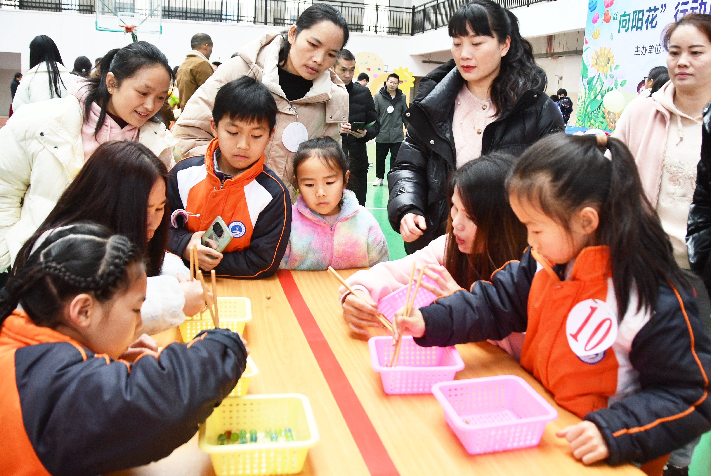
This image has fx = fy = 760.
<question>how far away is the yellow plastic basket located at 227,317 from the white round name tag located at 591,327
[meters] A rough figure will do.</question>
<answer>~0.8 meters</answer>
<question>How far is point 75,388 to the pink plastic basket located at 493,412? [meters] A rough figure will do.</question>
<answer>~0.7 meters</answer>
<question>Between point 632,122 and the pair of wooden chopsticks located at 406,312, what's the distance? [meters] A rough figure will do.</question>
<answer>~1.1 meters</answer>
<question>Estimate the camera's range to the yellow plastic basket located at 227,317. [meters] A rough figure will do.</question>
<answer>~1.7 meters</answer>
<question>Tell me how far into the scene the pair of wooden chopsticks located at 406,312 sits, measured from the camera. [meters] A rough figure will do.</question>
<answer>~1.4 meters</answer>
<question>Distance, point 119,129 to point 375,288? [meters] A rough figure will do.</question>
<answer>~0.8 meters</answer>
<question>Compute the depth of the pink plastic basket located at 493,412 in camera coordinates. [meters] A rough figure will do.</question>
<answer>~1.4 meters</answer>
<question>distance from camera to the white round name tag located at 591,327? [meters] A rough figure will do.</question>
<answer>~1.3 meters</answer>
